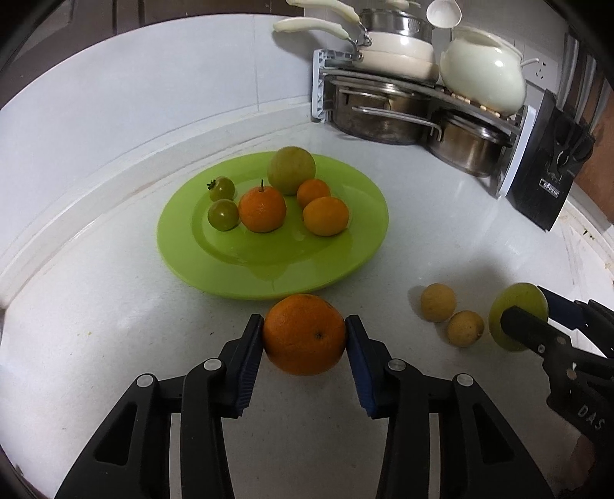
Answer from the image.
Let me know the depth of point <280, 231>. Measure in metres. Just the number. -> 0.204
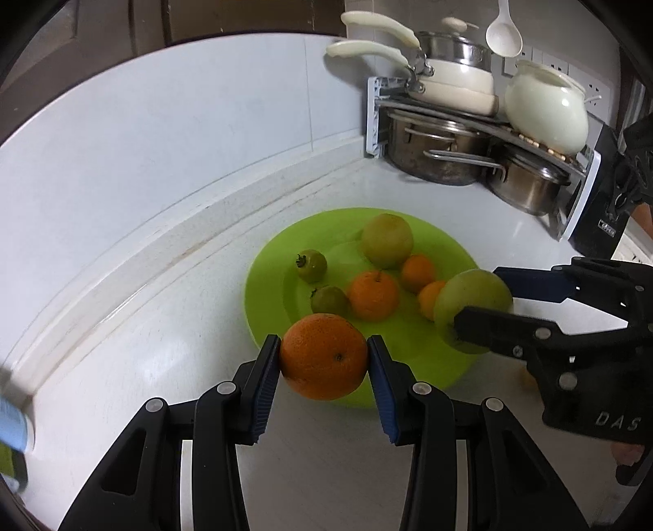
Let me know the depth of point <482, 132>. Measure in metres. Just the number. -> 0.292
